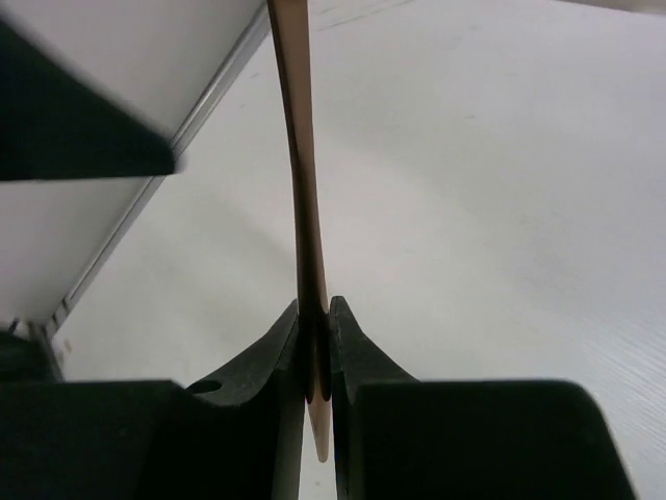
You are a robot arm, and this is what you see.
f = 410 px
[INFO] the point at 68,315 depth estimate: 65 cm.
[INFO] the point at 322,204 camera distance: 44 cm.
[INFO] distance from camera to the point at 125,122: 14 cm.
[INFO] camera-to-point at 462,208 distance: 36 cm.
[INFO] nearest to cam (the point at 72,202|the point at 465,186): The point at 465,186.
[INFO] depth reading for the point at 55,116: 14 cm.
